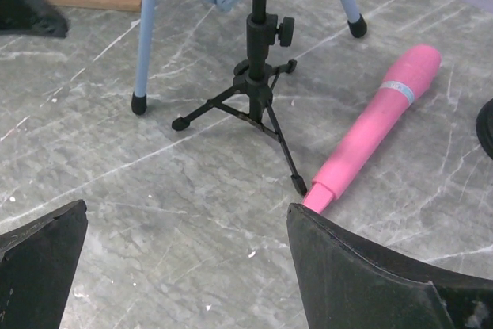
- After a pan to centre the pink microphone at 411,74 that goes twice as far as needed, on which side of centre does the pink microphone at 411,74 end up, left or right?
= left
- If this photo were cut into a left photo and a right photo, which one, right or left, would the pink microphone at 411,74 mostly be missing from?
= left
